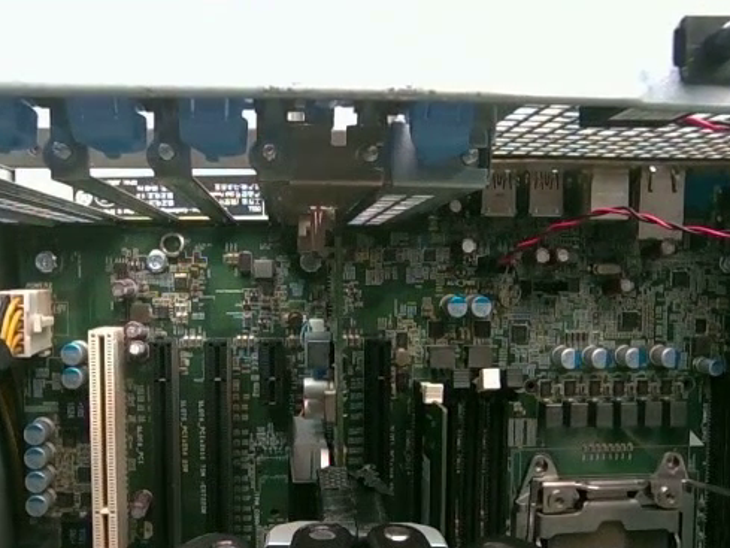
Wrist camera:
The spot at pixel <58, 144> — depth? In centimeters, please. 11.1 centimeters
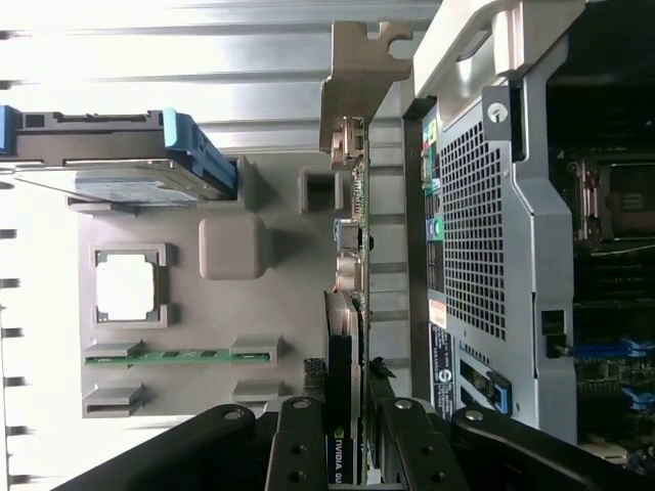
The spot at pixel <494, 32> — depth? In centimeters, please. 17.7 centimeters
